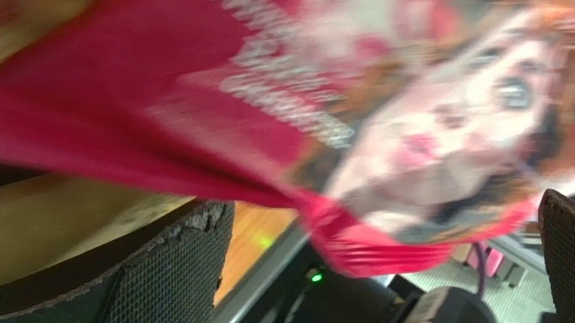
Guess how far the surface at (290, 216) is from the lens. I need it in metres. 0.325 metres
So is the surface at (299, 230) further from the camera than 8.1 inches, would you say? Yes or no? yes
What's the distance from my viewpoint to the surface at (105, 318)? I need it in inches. 3.5 inches
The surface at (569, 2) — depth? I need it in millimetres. 144 millimetres
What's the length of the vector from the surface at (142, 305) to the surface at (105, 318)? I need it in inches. 0.5 inches
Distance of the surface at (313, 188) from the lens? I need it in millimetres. 134 millimetres
